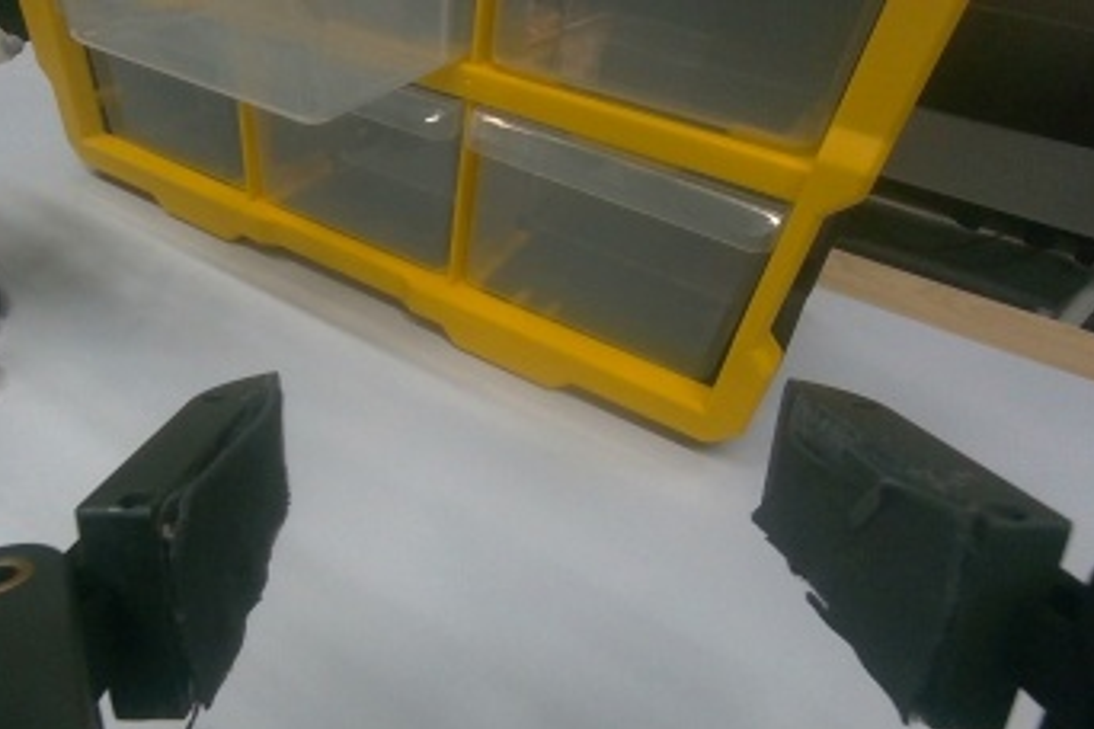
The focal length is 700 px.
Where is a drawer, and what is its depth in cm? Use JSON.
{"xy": [625, 247], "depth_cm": 26.0}
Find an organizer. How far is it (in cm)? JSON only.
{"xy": [577, 187], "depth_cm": 24.4}
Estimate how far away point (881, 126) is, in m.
0.19
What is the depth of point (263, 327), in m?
0.32
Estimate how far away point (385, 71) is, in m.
0.22
